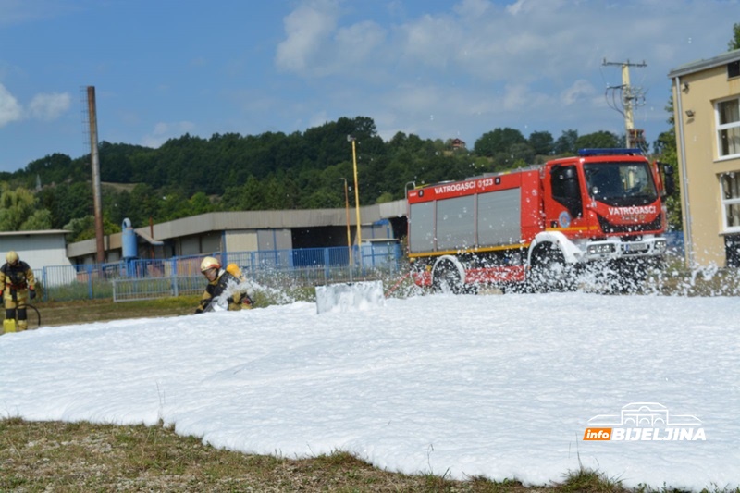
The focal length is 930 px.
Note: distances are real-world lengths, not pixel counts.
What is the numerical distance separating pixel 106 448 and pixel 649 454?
3.31 meters

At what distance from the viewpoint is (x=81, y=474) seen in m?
5.11

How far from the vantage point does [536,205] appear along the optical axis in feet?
64.2

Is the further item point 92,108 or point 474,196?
point 92,108

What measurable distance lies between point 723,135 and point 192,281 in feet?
69.2

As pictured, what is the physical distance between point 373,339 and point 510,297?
3.64m

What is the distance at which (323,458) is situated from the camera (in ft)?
16.8

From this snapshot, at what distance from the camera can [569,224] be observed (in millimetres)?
18875

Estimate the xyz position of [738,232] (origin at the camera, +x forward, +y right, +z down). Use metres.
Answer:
(30.11, 11.96, -0.45)

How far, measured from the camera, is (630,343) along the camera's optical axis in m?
8.12

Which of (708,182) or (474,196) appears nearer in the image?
(474,196)

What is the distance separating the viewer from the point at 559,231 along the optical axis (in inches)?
747

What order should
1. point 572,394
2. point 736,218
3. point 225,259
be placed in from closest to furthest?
point 572,394
point 736,218
point 225,259

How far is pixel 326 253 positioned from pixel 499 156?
72.3ft

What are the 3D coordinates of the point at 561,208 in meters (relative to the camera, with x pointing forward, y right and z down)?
(19.09, 3.95, -0.78)

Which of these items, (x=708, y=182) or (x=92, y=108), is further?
(x=92, y=108)

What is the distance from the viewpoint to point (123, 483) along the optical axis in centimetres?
486

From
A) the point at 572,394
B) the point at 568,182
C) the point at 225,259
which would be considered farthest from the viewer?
the point at 225,259

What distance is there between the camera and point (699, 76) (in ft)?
104

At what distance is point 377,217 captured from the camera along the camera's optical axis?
67.8 meters

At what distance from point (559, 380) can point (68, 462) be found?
329cm

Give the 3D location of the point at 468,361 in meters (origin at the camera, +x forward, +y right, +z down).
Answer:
(7.62, 0.81, 0.94)

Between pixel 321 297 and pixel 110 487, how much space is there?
669 centimetres
